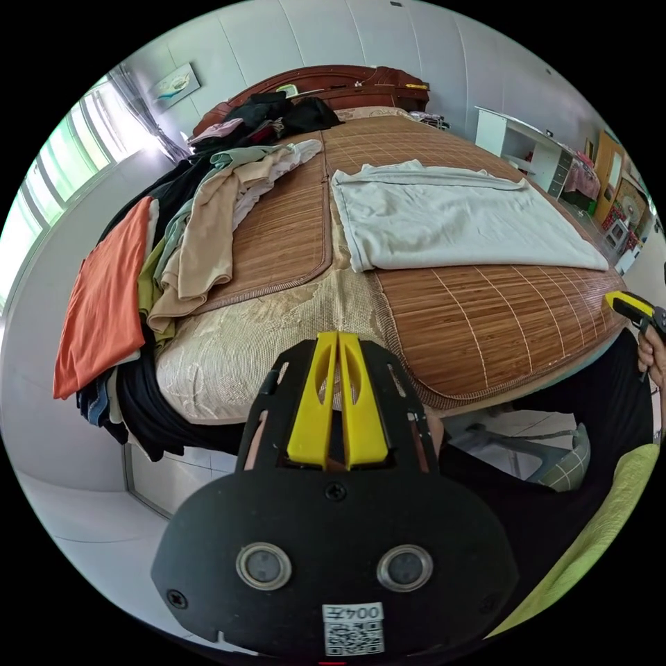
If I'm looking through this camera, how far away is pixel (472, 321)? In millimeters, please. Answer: 157 mm
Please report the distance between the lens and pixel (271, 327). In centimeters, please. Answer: 18.8 cm
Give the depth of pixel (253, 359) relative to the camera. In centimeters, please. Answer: 17.2 cm
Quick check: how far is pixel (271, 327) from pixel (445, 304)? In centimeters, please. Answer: 17.3 cm
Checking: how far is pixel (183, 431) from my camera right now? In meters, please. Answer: 0.225 m
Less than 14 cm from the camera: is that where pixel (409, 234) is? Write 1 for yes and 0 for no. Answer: 0
